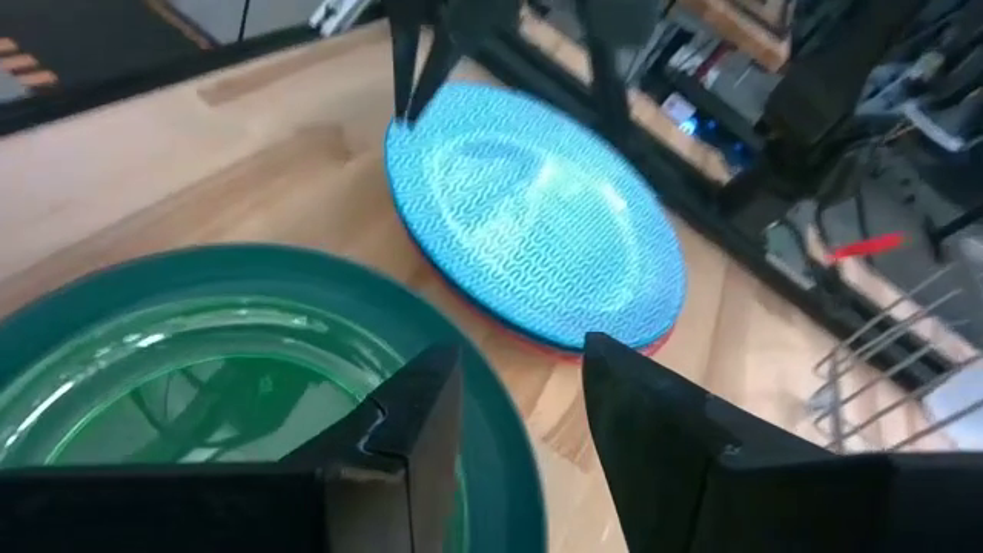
Question for the scene: gripper goes 8.5cm ahead in its facing direction — is the green plate at (200, 354) still beyond it? Return a boolean.
Answer: False
Looking down the gripper's axis, how far ahead of the tips is the light blue plate at (530, 209)? Tell me briefly.
Answer: Estimated 21.9cm.
Does the end effector need a leftward or rightward shift to align with the green plate at (200, 354)? Tell me briefly.
Answer: From what I can see, left.
